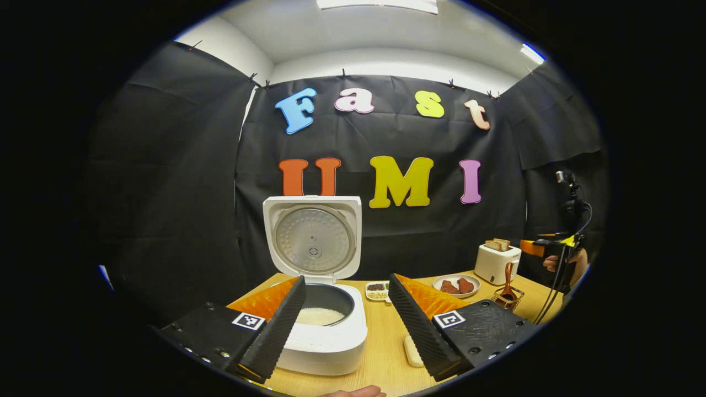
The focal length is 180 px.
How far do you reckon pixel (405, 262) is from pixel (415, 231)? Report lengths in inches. Going straight from pixel (405, 262) to pixel (415, 231) covers 7.3 inches.
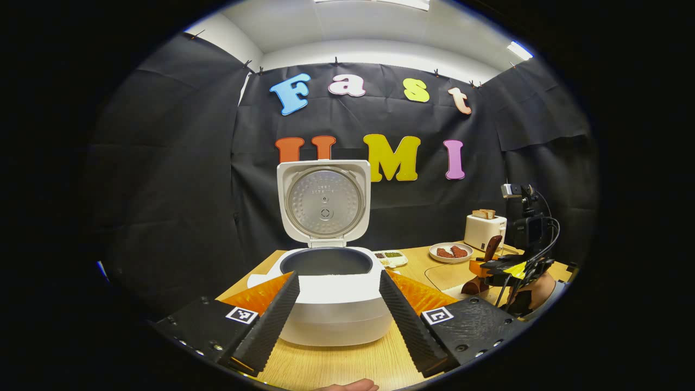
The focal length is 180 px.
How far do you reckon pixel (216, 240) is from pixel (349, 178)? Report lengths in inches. Going straight from pixel (216, 240) to pixel (349, 178) covers 28.7 inches.
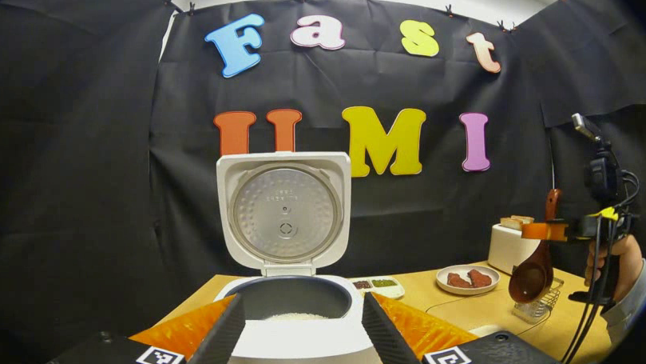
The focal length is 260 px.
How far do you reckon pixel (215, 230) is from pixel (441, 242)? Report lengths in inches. Going straight from pixel (215, 230) to pixel (441, 242) covers 33.0 inches.
